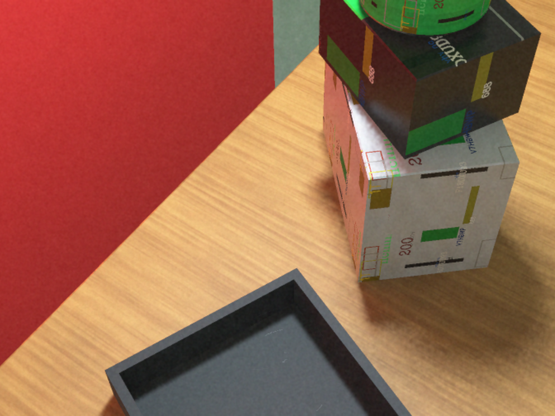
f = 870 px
In this photo, of the spot at pixel 251,404 and the spot at pixel 517,191, the one closer to the camera is the spot at pixel 251,404.
The z-distance from the camera to the box at 429,72 is sixteen inches.
The camera is separated from the spot at pixel 344,63 by nineteen inches.
